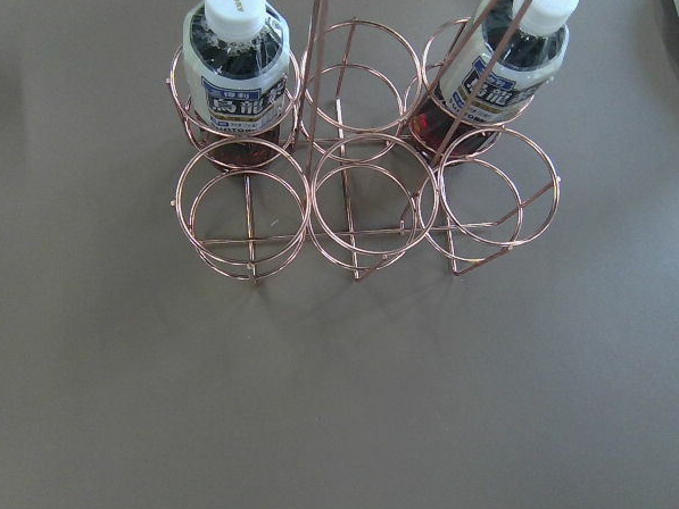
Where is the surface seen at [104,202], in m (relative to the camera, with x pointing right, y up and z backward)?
(-0.198, 0.043, -0.443)

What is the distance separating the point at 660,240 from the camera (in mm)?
501

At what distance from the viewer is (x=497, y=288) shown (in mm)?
471

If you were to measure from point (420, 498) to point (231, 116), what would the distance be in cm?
32.6

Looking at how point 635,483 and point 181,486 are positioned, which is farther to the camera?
point 635,483

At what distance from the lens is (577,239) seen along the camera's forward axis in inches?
19.34

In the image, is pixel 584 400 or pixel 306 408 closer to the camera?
pixel 306 408

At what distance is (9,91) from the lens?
0.453m

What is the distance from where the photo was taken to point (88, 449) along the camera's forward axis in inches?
15.79

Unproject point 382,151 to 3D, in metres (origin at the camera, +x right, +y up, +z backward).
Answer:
(0.039, 0.092, -0.477)

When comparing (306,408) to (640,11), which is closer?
(306,408)

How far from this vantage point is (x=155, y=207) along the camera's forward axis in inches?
17.62

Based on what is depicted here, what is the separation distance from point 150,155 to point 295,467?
28.8 cm

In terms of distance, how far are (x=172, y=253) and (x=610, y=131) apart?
428 millimetres

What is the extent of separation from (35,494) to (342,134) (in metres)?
0.382

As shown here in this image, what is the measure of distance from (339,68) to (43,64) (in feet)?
0.858

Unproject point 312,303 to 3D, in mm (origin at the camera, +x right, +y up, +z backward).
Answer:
(-23, -42, -447)

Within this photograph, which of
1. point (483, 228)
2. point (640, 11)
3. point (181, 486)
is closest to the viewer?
point (181, 486)

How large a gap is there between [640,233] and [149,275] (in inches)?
17.58

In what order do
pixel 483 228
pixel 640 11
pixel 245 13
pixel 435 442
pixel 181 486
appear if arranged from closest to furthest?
pixel 245 13 → pixel 181 486 → pixel 435 442 → pixel 483 228 → pixel 640 11

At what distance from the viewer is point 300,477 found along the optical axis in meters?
0.416

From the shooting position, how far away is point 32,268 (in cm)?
42.4

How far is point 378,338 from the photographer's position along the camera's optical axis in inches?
17.63
